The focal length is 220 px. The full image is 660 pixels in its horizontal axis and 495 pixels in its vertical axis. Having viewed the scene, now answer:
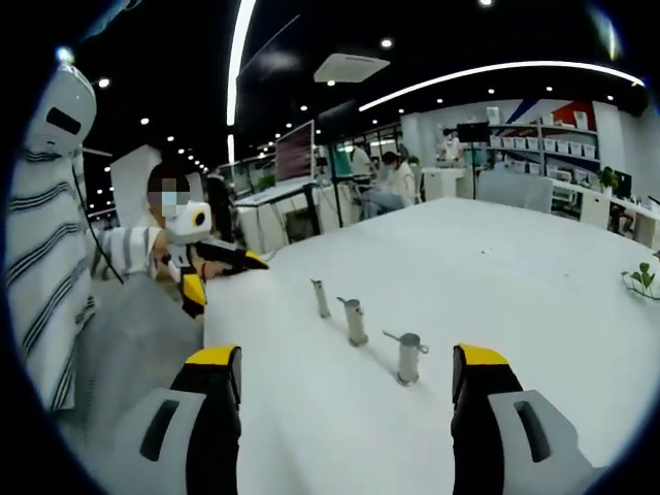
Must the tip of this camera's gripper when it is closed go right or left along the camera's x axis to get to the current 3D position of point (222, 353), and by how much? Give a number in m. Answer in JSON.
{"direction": "left", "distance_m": 0.082}

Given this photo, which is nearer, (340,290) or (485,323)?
(485,323)

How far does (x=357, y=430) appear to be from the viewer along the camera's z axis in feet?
0.515

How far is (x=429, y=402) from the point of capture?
0.555 ft

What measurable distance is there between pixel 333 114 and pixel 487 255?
1.912 metres

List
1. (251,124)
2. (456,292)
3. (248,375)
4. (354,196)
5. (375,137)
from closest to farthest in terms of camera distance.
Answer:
(248,375)
(456,292)
(354,196)
(251,124)
(375,137)

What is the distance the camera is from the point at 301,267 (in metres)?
0.529

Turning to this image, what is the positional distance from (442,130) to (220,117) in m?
5.152

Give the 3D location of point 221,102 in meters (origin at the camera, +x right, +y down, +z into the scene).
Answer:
(-2.114, -2.651, 2.764)

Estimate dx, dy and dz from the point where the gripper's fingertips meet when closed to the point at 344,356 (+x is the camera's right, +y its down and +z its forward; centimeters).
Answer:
(0.1, 7.0, 13.0)

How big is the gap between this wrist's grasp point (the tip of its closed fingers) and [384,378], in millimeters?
126

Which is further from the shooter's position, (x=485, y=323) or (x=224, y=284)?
(x=224, y=284)

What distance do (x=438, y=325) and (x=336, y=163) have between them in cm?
190.7

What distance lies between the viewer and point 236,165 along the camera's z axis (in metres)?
4.785

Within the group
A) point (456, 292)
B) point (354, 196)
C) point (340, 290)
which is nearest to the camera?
point (456, 292)

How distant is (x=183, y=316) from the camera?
0.320m

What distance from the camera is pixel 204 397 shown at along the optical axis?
77mm

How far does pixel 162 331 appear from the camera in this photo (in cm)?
24.4

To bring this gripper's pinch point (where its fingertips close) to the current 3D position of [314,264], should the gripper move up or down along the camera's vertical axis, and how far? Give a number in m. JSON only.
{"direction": "up", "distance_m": 0.032}

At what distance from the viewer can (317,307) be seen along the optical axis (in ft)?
1.191

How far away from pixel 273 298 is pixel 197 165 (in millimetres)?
5954

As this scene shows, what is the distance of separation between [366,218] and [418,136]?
4.276 metres

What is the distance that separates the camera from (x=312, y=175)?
2.530 ft

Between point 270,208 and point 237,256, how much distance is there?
0.842 metres

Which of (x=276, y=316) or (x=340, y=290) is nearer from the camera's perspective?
(x=276, y=316)

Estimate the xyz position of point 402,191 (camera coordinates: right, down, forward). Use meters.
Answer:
(0.687, -0.678, 2.297)

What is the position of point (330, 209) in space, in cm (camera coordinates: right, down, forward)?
(-10.5, -43.8, 222.4)
